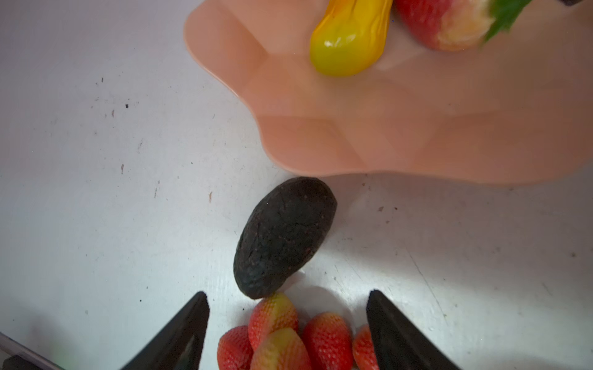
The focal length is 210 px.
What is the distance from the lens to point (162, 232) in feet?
0.706

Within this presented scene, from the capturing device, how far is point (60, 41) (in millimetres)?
285

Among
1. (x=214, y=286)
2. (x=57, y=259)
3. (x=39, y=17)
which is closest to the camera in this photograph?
(x=214, y=286)

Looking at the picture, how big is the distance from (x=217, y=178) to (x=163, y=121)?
9.0cm

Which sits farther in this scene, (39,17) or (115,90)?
(39,17)

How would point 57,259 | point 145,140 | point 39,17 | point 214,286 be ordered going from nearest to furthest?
point 214,286 → point 145,140 → point 57,259 → point 39,17

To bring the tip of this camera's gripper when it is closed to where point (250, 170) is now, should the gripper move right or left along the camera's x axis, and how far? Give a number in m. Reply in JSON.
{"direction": "left", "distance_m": 0.032}

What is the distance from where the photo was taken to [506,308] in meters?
0.129

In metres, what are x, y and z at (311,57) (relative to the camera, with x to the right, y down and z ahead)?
(0.016, -0.078, 0.136)

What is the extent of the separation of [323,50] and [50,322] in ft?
1.411

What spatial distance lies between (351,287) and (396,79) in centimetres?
14.5

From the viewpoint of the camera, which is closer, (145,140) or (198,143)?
(198,143)

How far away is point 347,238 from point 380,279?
34mm

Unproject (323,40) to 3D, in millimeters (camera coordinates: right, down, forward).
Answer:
(22, -81, 125)

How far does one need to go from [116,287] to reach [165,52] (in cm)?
24.9

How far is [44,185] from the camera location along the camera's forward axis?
0.282 meters

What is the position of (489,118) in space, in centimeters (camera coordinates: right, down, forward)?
(10.0, -3.0, 10.2)

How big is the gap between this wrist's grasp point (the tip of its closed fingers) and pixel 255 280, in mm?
51

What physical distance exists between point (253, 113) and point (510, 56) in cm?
14.5

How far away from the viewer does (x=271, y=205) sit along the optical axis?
0.441ft

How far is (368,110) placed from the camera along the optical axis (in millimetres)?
139

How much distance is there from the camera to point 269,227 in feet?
0.434

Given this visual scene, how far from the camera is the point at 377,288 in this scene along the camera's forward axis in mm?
152

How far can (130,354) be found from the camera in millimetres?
222

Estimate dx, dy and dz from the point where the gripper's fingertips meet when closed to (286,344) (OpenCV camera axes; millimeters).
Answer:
(1, 34, 22)

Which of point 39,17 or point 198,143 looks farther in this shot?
point 39,17

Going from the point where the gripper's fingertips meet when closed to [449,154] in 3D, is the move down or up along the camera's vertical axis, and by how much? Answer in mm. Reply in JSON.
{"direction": "up", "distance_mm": 63}
